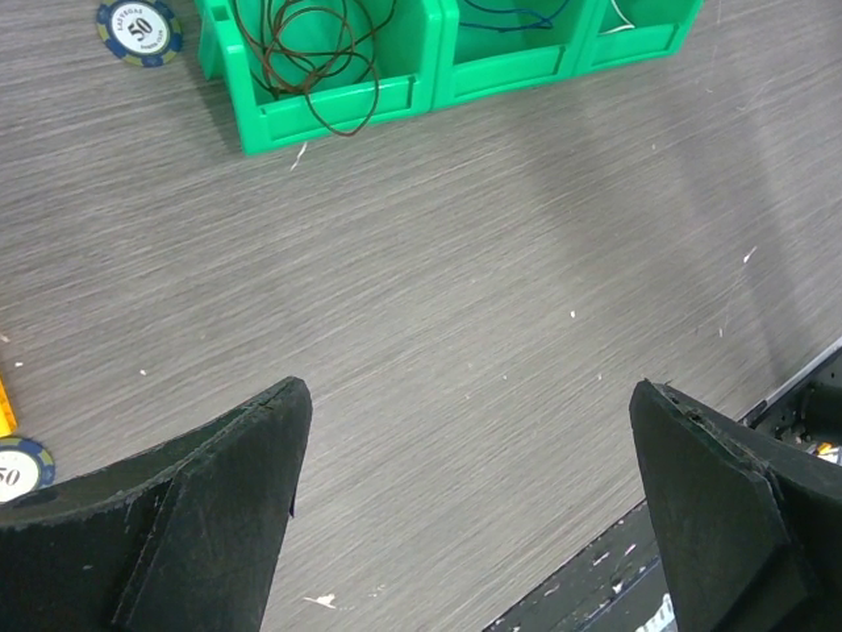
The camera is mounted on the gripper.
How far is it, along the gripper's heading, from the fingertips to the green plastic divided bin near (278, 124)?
205 mm.
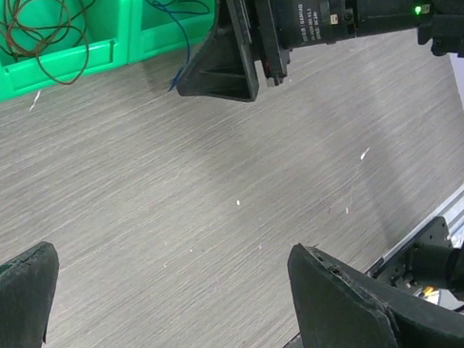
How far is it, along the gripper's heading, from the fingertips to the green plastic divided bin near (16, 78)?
198 mm.
